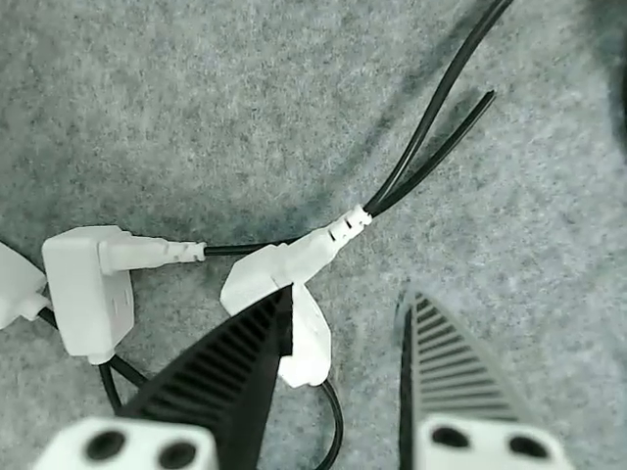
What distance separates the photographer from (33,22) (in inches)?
6.58

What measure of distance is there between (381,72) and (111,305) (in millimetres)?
133

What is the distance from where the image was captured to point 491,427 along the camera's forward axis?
0.251 ft

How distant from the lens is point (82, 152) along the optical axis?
0.585ft

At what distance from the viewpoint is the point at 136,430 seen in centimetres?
7.5

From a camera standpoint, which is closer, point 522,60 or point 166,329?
point 522,60

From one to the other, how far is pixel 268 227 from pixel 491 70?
0.317 feet

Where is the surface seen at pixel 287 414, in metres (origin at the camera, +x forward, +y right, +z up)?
(0.197, -0.011, -0.079)

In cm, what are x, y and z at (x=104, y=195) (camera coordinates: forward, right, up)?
(18.2, -8.6, 1.7)

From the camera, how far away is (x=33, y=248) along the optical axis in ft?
0.636

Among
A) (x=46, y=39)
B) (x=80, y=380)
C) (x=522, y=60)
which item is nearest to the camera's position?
(x=522, y=60)

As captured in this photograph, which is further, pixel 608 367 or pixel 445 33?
pixel 608 367

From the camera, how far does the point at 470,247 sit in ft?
0.542

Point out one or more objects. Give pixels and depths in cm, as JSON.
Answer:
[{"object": "white outlet socket", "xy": [84, 290], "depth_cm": 16.6}, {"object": "white plug", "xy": [306, 338], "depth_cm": 15.4}]

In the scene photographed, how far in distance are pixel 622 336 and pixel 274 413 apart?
14.3 centimetres

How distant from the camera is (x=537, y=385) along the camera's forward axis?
0.176 meters

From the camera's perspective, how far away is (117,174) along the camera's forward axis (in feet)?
0.586

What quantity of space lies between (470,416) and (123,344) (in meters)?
0.168
